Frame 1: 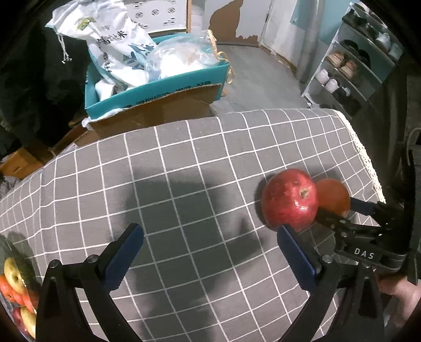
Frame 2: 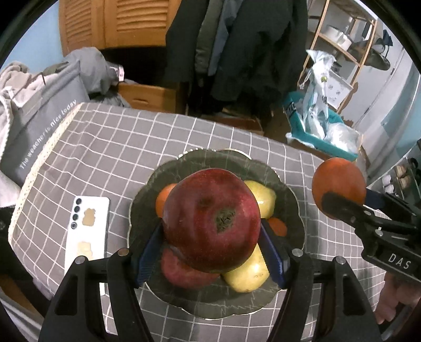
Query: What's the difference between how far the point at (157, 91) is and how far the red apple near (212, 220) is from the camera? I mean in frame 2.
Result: about 56 cm
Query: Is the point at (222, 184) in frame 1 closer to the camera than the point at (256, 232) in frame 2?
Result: nope
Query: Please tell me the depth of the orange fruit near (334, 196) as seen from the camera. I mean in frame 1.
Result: about 15 cm
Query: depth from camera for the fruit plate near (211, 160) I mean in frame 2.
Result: about 26 cm
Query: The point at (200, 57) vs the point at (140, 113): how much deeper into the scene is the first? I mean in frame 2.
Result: about 11 cm
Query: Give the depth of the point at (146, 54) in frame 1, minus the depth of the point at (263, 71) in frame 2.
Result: -18 cm
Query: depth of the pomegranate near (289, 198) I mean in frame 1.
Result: about 15 cm
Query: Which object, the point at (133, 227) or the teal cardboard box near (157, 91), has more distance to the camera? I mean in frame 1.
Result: the teal cardboard box near (157, 91)
